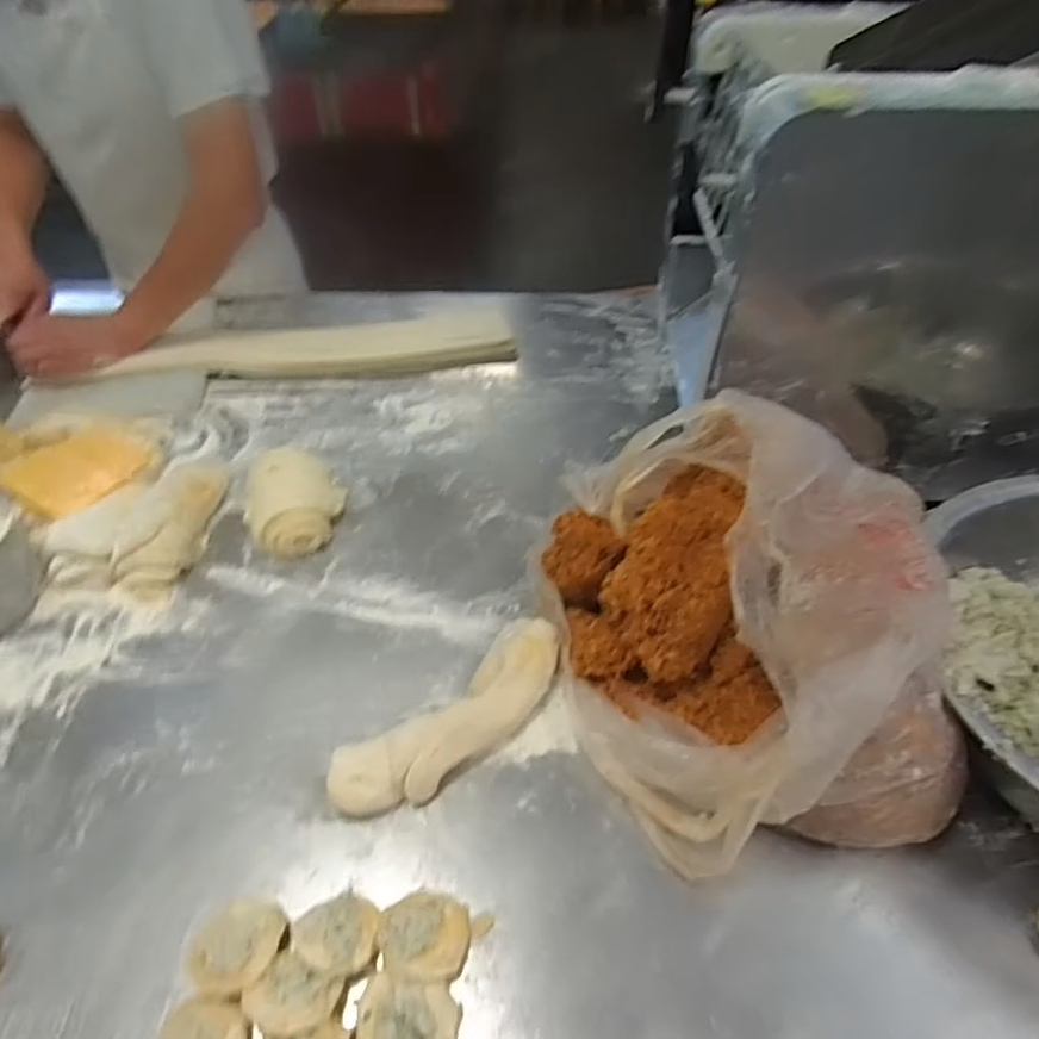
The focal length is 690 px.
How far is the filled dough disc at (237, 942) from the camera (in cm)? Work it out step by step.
Endpoints: (277, 904), (195, 992)
Physical size ≈ 8.4 cm
Apparent size = sqrt((277 - 195)^2 + (992 - 904)^2) = 120 px
Distance from the camera = focal length * physical size / apparent size = 690 * 8.4 / 120 = 48.3 cm
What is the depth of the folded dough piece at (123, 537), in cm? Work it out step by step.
Endpoints: (47, 573), (230, 484)
Physical size ≈ 22.0 cm
Apparent size = sqrt((230 - 47)^2 + (573 - 484)^2) = 203 px
Distance from the camera = focal length * physical size / apparent size = 690 * 22.0 / 203 = 74.8 cm
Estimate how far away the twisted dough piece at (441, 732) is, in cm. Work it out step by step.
Endpoints: (333, 807), (560, 644)
Physical size ≈ 23.6 cm
Apparent size = sqrt((560 - 333)^2 + (807 - 644)^2) = 279 px
Distance from the camera = focal length * physical size / apparent size = 690 * 23.6 / 279 = 58.4 cm
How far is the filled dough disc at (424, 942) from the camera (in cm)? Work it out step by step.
Endpoints: (377, 934), (472, 934)
Physical size ≈ 6.6 cm
Apparent size = 472 - 377 = 95 px
Distance from the camera = focal length * physical size / apparent size = 690 * 6.6 / 95 = 47.9 cm
